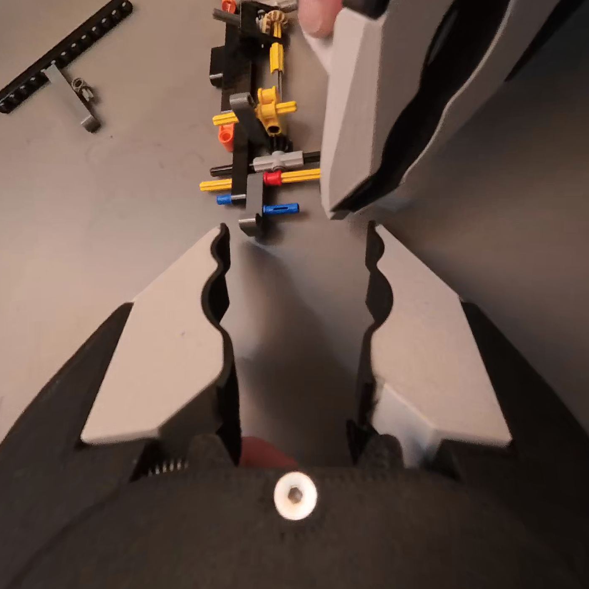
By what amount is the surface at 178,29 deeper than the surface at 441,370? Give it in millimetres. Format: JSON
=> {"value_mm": 113}
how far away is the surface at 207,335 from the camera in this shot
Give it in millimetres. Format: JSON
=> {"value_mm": 82}
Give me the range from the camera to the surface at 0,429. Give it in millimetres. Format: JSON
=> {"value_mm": 167}
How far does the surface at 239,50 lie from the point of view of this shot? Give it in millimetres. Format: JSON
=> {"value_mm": 167}
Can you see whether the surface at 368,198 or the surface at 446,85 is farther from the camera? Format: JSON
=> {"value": "surface at 368,198"}
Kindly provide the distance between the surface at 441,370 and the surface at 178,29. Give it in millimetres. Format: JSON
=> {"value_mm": 232}
